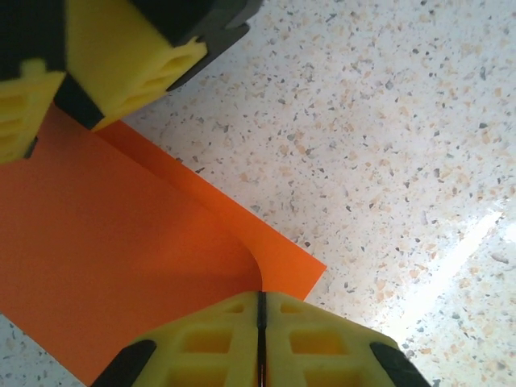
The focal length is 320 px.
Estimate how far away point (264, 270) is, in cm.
12.7
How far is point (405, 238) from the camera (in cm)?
12.4
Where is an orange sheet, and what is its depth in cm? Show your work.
Position in the image: (114, 250)
Endpoints: (60, 361), (193, 174)
Apparent span = sqrt((193 - 60)^2 + (361 - 174)^2) = 229 px
Real span ≈ 9.7 cm
Depth = focal length * real span / apparent span = 320 * 9.7 / 229 = 13.6 cm
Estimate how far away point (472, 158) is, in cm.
12.4
